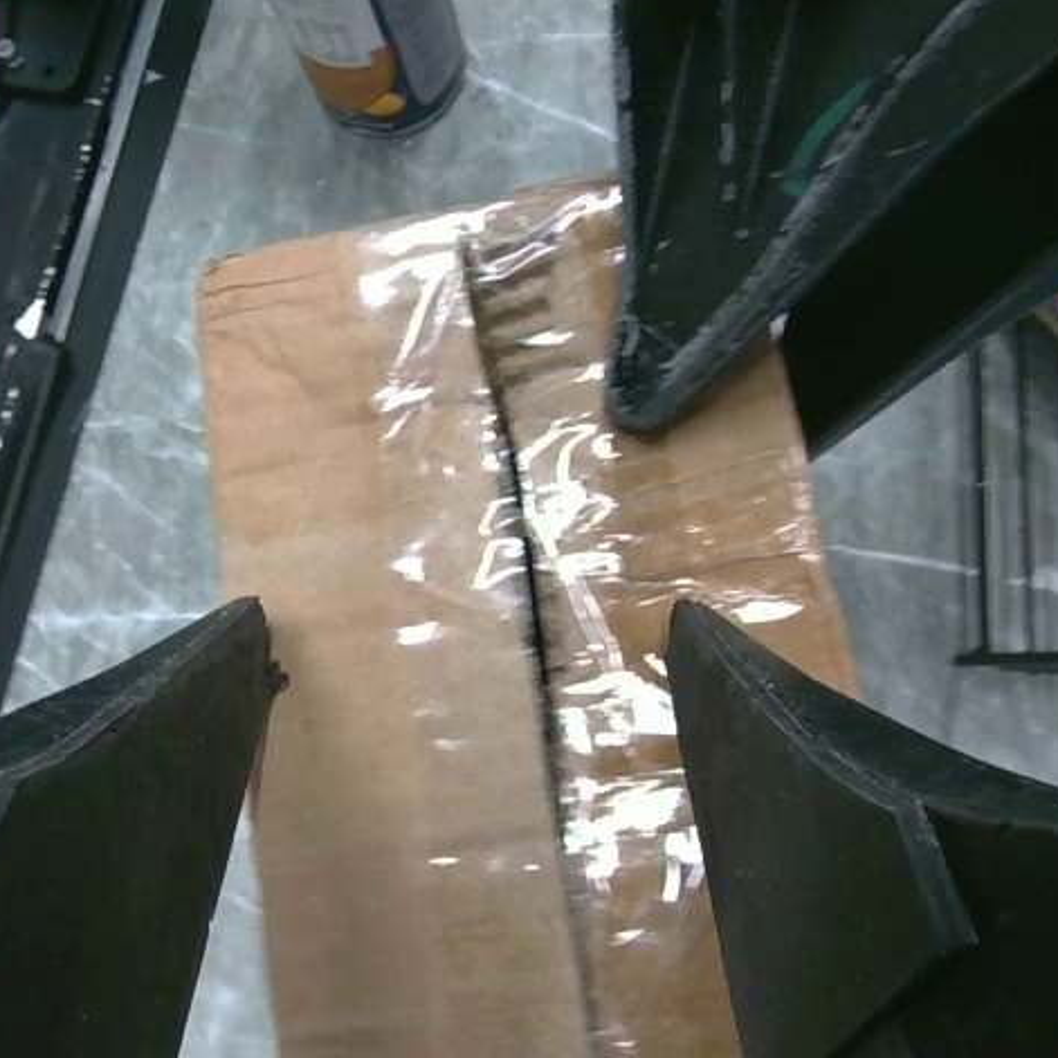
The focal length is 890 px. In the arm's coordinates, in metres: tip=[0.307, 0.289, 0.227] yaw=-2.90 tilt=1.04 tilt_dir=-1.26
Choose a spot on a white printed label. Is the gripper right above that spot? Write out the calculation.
White printed label: pixel (331, 19)
Going straight down, the gripper lands at: (463, 623)
Offset right in the picture: about -0.076 m
Offset up in the picture: about 0.235 m
Picture right, in the arm's axes = (cos(yaw), sin(yaw)) = (cos(-2.90), sin(-2.90)) = (-0.971, -0.239)
Picture up, in the arm's axes = (-sin(yaw), cos(yaw)) = (0.239, -0.971)
Move = offset right * picture right + offset up * picture up = -0.076 * (-0.971, -0.239) + 0.235 * (0.239, -0.971) = (0.130, -0.210) m
Goal = tip + move = (0.307, 0.289) + (0.130, -0.210) = (0.437, 0.079) m
Length of the move = sqrt(0.130^2 + (-0.210)^2) = 0.247 m
Lined up (within 0.02 m)? 0.247 >= 0.02, so no
